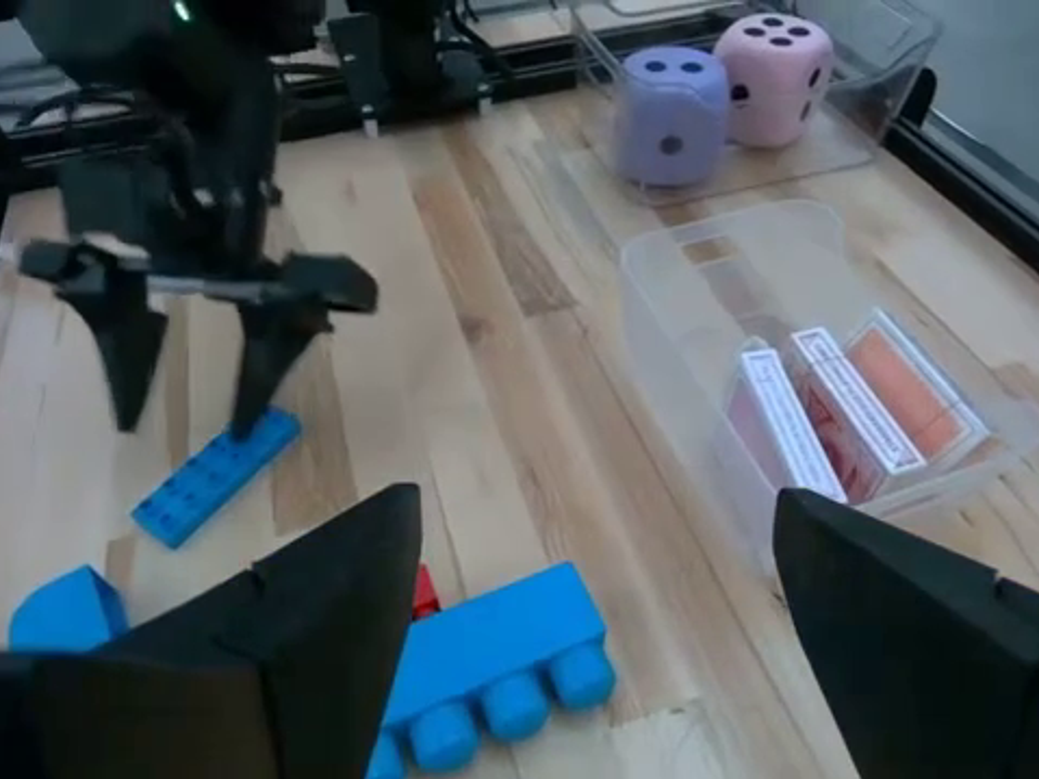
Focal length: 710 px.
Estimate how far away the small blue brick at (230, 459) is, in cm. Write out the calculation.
Real size ≈ 9.4 cm
Edge pixels: (150, 533), (281, 412)
Size in pixels = √((281 − 150)² + (533 − 412)²) = 178 px
Distance from the camera = focal length × real size / size in pixels = 710 × 9.4 / 178 = 37.5 cm
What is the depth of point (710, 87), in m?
0.52
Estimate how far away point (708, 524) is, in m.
0.38
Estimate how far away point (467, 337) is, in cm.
47.1
